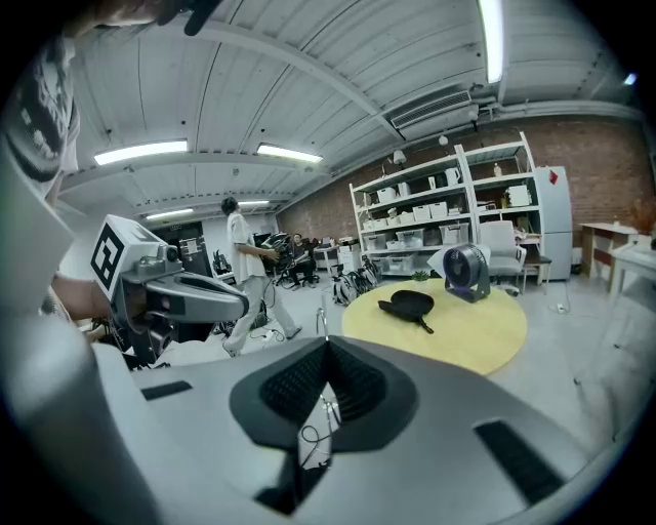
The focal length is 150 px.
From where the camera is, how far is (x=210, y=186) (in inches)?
117.78

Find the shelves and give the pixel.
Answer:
(451, 204)

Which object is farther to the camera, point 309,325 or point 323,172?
point 323,172

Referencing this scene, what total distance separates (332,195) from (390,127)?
2253 millimetres

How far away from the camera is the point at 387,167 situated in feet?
9.201

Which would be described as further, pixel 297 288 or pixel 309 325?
pixel 297 288

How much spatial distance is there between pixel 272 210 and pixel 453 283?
620.6 cm

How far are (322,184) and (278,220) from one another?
2892 millimetres

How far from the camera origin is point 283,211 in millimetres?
5820

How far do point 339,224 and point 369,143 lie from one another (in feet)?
6.826

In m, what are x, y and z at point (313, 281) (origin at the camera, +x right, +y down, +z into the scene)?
(-0.352, 0.544, 3.751)

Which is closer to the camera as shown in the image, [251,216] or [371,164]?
[371,164]

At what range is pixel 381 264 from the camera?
9.014ft

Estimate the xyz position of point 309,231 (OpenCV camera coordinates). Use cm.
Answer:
(-61.0, -93.0, 503.9)

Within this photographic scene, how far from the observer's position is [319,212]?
452.3 cm

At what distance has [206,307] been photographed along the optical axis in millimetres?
122

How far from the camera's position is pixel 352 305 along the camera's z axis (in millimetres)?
615

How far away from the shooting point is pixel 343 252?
3.508m
